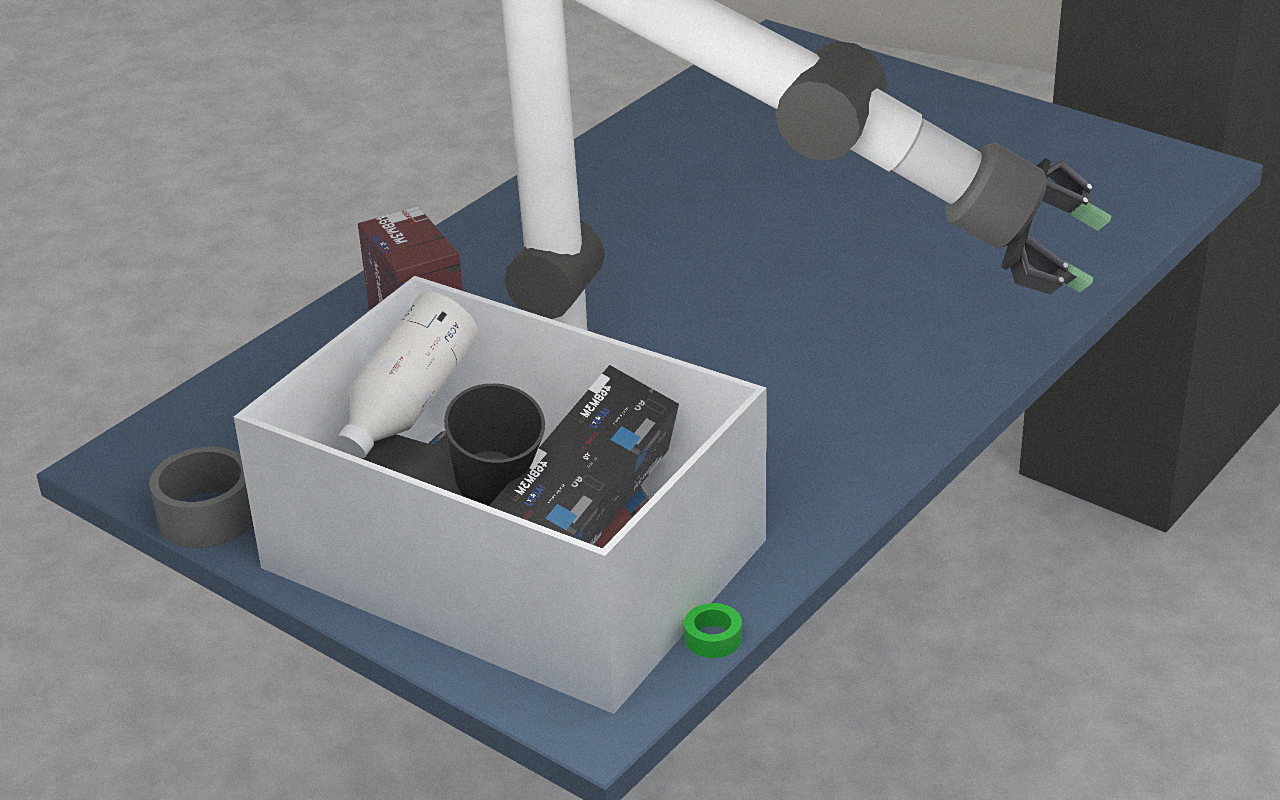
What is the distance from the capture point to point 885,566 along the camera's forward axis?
3.095 meters

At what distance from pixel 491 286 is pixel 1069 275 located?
0.753 meters

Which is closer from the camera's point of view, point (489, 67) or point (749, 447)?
point (749, 447)

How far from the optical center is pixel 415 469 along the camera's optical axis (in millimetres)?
1811

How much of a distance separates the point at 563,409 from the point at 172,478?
374mm

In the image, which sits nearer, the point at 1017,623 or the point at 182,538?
the point at 182,538

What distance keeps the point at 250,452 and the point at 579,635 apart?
1.127 feet

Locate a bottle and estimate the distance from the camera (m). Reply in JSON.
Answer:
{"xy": [407, 371], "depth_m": 1.814}

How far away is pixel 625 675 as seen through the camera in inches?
67.51

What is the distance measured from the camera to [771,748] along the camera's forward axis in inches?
110.08

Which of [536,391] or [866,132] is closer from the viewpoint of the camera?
[866,132]

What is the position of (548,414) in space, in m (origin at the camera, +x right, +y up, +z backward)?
(-0.086, -0.014, -1.955)

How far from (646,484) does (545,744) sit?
12.83 inches

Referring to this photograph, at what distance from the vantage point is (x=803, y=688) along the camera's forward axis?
288.8 cm

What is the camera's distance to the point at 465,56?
14.906 feet

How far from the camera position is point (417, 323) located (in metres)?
1.839

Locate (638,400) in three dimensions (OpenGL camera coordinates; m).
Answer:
(-0.001, 0.000, -1.805)

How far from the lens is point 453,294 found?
1940 millimetres
